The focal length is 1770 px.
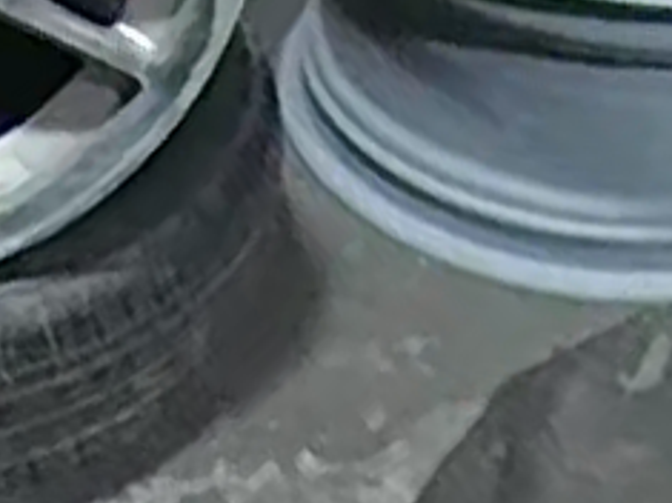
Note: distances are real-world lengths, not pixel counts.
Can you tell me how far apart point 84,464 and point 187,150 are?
0.638 ft

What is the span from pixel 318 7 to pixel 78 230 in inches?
20.19

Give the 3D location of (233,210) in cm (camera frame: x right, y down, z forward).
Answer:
(-5.9, -2.4, 101.8)

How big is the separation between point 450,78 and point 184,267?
0.296 m

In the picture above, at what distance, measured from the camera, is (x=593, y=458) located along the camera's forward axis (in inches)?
42.41

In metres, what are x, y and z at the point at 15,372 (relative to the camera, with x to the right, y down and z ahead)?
(-0.173, 0.066, 0.949)

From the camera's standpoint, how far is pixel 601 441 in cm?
108.9

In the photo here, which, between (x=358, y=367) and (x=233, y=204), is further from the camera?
(x=358, y=367)

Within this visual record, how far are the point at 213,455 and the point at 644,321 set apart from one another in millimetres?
317

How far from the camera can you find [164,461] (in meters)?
1.045

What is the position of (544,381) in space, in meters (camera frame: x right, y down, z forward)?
(0.132, 0.082, 1.132)

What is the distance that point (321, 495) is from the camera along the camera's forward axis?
102.7 cm

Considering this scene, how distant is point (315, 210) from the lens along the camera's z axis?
1219 mm

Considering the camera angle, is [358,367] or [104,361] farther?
[358,367]

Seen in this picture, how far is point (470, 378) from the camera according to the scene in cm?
113.2

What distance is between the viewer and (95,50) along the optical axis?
95.0 cm

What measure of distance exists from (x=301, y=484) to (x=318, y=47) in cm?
45.4

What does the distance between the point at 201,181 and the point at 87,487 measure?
194 millimetres

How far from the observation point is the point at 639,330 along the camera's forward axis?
1.175m

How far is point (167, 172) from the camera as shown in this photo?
3.154 feet
